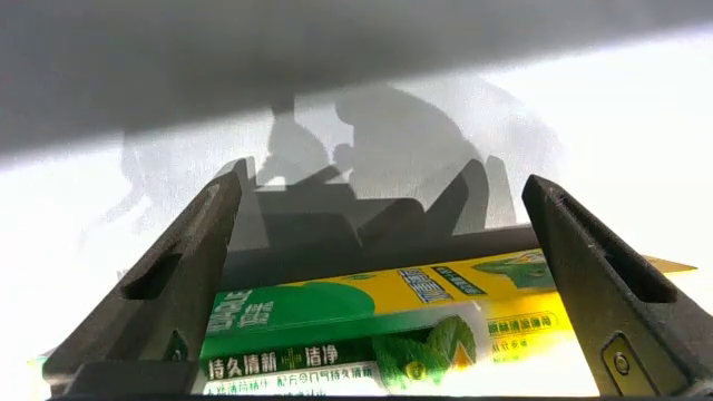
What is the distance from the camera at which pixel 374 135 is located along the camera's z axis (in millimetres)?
178
